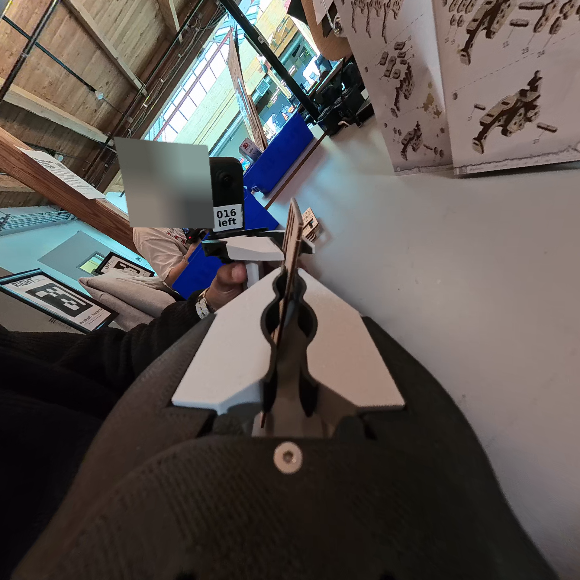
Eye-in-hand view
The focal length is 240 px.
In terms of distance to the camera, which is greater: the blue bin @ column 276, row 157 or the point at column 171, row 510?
blue bin @ column 276, row 157
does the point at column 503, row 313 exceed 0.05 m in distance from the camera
Yes
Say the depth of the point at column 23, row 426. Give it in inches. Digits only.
10.3
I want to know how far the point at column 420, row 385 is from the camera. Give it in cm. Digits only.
6.9
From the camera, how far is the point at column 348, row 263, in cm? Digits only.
24.9
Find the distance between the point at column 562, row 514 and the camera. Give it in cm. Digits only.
7.6
